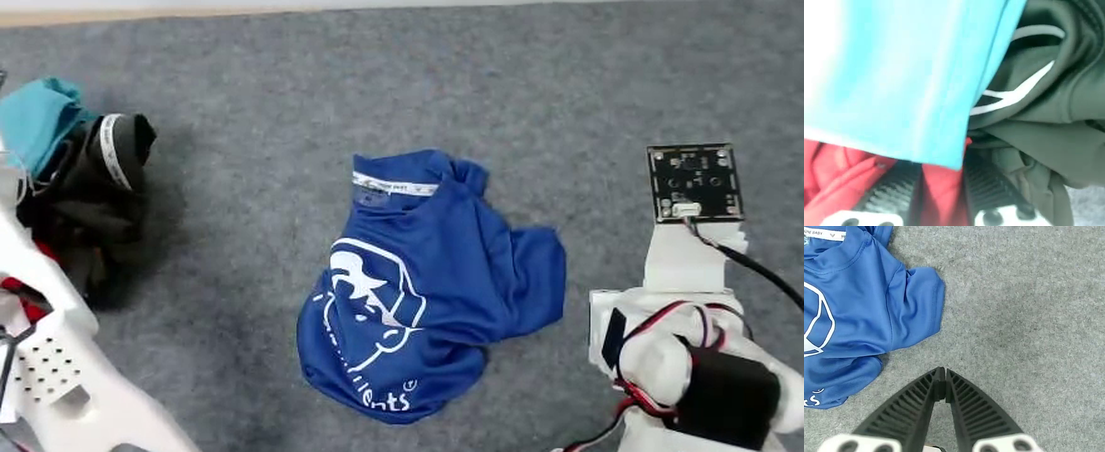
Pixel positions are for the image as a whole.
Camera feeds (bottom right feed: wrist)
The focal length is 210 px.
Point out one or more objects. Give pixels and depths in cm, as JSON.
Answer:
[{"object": "blue shirt", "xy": [856, 316], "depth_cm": 24.7}]

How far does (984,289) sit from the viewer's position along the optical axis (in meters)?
0.285

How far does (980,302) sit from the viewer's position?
11.16 inches

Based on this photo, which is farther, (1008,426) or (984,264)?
(984,264)

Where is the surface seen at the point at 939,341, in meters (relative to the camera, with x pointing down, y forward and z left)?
(0.006, 0.276, 0.017)

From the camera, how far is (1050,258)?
295mm

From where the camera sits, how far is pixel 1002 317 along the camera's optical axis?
11.17 inches

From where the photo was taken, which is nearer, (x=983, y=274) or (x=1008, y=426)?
(x=1008, y=426)

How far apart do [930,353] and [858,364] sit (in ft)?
0.283

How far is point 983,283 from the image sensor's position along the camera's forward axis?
11.25 inches

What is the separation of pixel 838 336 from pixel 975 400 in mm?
196

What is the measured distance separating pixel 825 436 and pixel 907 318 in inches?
6.80

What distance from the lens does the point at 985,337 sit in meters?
0.280

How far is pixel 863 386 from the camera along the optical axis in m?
0.254

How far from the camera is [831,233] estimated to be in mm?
254

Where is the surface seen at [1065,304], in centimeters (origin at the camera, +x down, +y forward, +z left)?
(-4.4, 29.1, -15.3)

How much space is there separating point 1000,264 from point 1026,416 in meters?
0.203
